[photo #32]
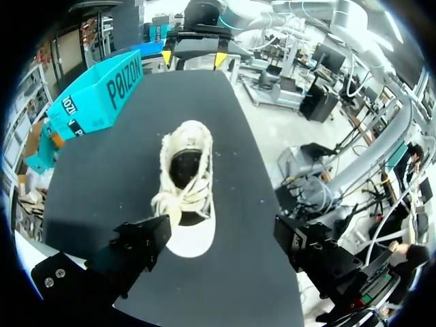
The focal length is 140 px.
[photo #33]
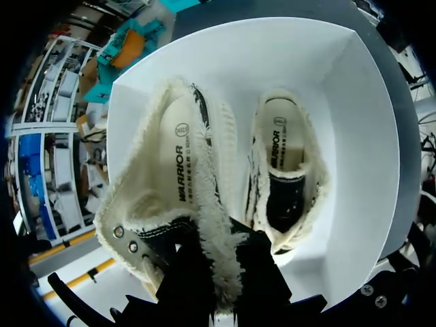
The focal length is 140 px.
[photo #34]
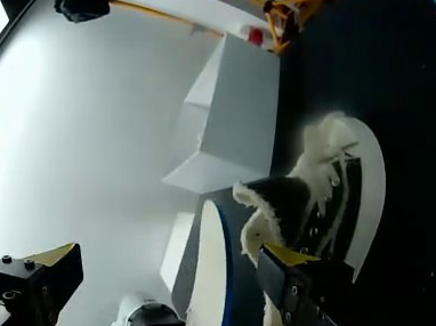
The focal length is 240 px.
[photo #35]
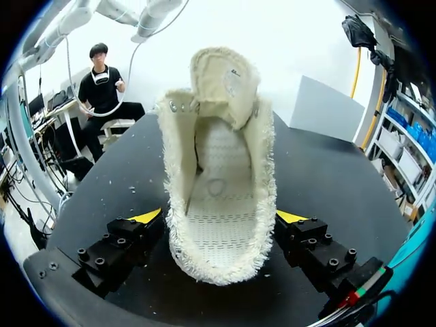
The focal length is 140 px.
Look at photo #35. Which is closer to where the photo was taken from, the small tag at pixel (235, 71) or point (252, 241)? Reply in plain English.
Point (252, 241), by the look of it.
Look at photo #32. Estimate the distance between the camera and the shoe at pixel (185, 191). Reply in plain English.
Maybe 183 millimetres.
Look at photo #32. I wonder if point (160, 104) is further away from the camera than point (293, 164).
no
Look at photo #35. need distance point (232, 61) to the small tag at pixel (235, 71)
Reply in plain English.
~12 millimetres
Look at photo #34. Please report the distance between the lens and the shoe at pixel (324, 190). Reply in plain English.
It's roughly 199 millimetres from the lens.
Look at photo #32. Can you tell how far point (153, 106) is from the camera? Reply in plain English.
Depth: 394 millimetres.
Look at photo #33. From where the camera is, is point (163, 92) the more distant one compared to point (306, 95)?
no
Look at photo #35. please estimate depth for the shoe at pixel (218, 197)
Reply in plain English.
Approximately 139 millimetres.
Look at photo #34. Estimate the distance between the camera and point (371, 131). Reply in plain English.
225 millimetres.
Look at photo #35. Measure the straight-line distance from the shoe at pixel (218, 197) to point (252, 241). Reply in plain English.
I'd say 70 millimetres.
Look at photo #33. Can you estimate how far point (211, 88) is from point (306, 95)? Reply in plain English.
Roughly 155 millimetres in a straight line.
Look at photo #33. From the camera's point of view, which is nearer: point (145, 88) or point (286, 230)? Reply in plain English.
Point (286, 230) is nearer the lens.
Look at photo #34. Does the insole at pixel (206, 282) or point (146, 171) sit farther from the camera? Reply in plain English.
Point (146, 171) is farther.
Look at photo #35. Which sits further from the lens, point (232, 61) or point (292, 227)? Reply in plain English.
Point (232, 61) sits farther back.
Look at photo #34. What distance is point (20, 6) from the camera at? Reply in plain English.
Roughly 1316 millimetres from the viewpoint.
